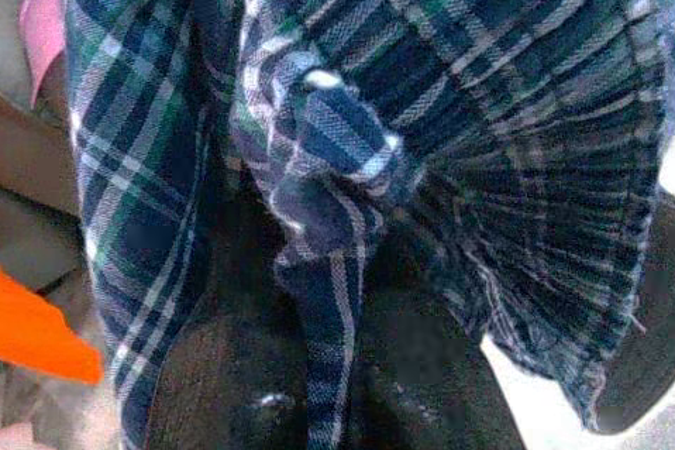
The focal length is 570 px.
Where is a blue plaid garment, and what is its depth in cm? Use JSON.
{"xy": [423, 47], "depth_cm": 6.3}
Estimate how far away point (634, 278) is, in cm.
7.8
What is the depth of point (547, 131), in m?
0.069
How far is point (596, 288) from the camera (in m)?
0.082
